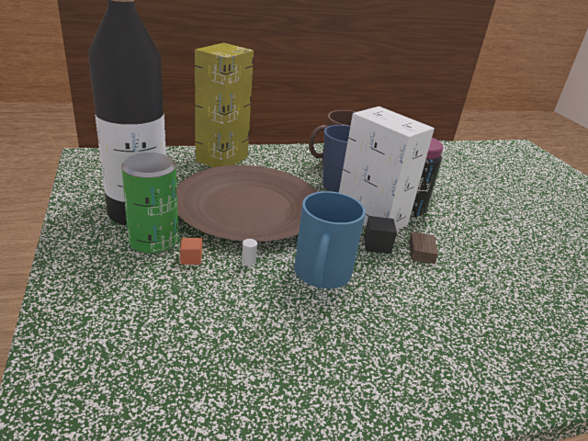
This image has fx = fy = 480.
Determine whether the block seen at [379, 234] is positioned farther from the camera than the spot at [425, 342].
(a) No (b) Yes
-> b
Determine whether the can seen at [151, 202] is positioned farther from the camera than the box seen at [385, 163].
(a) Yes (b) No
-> b
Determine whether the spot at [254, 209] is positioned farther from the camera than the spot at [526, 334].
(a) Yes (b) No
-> a
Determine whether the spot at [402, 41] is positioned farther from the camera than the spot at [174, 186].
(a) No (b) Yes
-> b
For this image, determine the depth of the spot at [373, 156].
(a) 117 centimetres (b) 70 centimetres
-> b
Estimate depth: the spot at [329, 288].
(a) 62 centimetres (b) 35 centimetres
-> a
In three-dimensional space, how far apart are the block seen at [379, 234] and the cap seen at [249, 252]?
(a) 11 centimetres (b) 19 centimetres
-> b
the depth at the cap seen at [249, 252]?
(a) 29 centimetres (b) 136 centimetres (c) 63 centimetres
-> c
